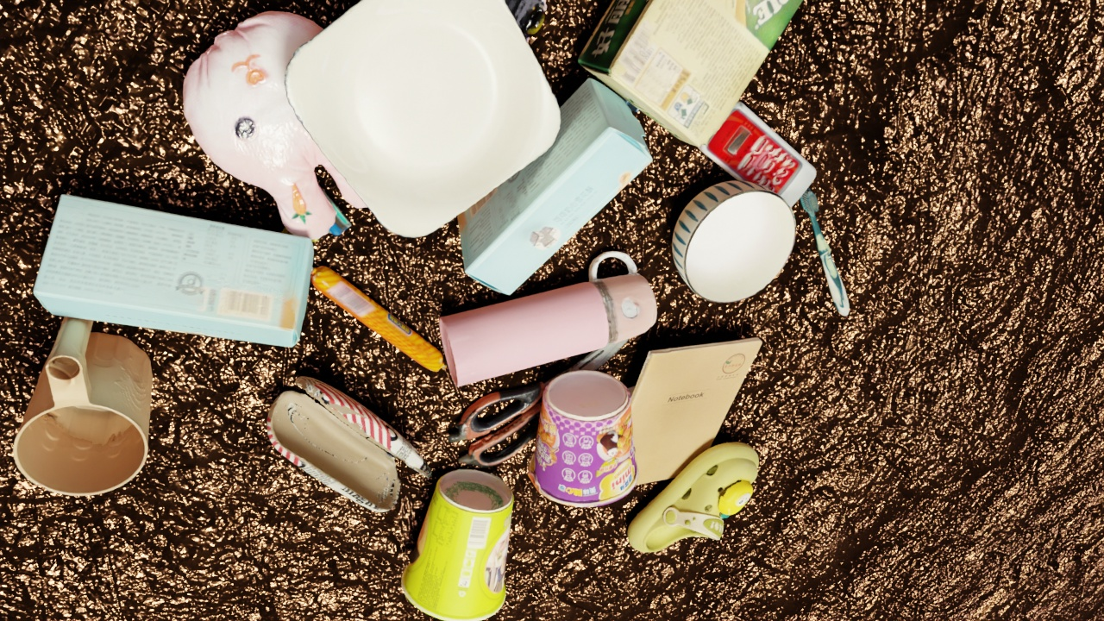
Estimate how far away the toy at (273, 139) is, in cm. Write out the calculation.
Edge pixels: (257, 14), (313, 239)
True size across the line of sight ≈ 16.9 cm
Size in the image = √((313 − 257)² + (239 − 14)²) = 232 px
Focal length ≈ 790 px
Distance = focal length × true size ÷ size in the image = 790 × 16.9 ÷ 232 = 57.5 cm
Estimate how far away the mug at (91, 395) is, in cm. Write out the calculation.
Edge pixels: (82, 319), (82, 495)
True size across the line of sight ≈ 13.3 cm
Size in the image = 495 − 319 = 176 px
Distance = focal length × true size ÷ size in the image = 790 × 13.3 ÷ 176 = 59.7 cm
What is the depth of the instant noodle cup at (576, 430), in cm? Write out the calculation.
Edge pixels: (582, 370), (582, 506)
True size across the line of sight ≈ 13.4 cm
Size in the image = 506 − 370 = 136 px
Distance = focal length × true size ÷ size in the image = 790 × 13.4 ÷ 136 = 77.8 cm
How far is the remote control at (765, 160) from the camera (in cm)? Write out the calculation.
Edge pixels: (721, 126), (802, 195)
True size across the line of sight ≈ 10.1 cm
Size in the image = √((802 − 721)² + (195 − 126)²) = 106 px
Distance = focal length × true size ÷ size in the image = 790 × 10.1 ÷ 106 = 75.3 cm
